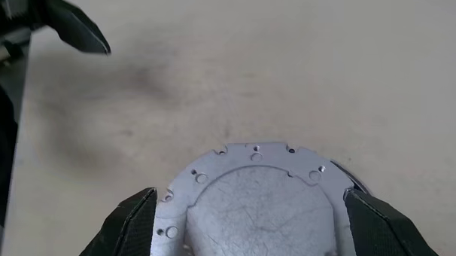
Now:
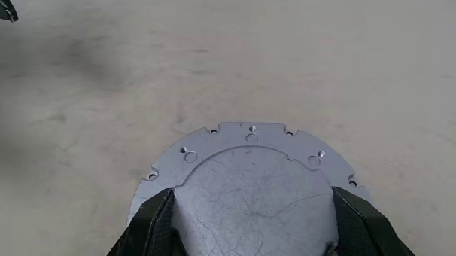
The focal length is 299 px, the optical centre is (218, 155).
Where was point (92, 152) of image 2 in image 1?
[152, 160]
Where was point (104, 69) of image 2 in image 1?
[164, 92]
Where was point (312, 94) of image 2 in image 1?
[349, 113]
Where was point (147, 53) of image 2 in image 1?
[201, 77]
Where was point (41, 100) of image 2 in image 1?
[114, 117]
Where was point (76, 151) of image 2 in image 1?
[139, 159]
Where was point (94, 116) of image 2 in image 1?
[155, 130]
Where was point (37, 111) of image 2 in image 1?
[110, 126]
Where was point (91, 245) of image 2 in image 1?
hidden
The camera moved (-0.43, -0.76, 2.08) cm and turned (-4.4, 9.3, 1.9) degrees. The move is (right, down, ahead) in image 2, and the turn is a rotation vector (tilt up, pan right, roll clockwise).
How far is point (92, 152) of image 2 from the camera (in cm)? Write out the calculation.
Same point in image 1: (152, 160)
Lens distortion: small
Without the rotation = (152, 160) rotated by (4.4, -9.3, -1.9) degrees = (98, 140)
Parallax in y = 140 − 152 = -12 px
Pixels from centre = 140 − 155 = -15 px
Depth = (focal length × move down − pixels from centre × move ahead) / parallax = (299 × (-0.76) − (-15) × 2.08) / (-12) = (-227.24 − (-31.2)) / (-12) = -196.04 / (-12) = 16.3 cm
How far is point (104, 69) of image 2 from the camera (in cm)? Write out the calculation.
Same point in image 1: (164, 92)
Lens distortion: small
Without the rotation = (164, 92) rotated by (4.4, -9.3, -1.9) degrees = (108, 67)
Parallax in x = 108 − 104 = 4 px, too small to triangulate
Estimated depth ≈ 19.0 cm
